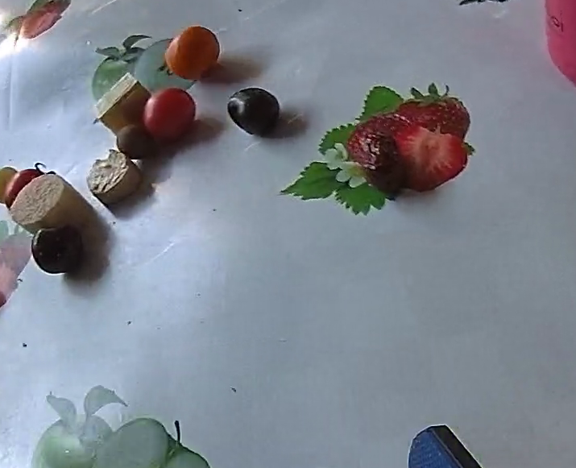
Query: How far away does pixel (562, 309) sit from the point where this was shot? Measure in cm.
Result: I'd say 15.9 cm.
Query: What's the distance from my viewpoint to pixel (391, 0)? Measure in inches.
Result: Its depth is about 11.6 in.
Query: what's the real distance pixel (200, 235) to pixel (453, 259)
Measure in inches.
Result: approx 4.6 in
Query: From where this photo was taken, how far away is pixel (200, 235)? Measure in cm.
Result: Its depth is about 23.5 cm.
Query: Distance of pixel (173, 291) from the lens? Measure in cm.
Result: I'd estimate 22.1 cm.
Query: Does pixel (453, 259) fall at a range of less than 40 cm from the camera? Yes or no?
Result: yes
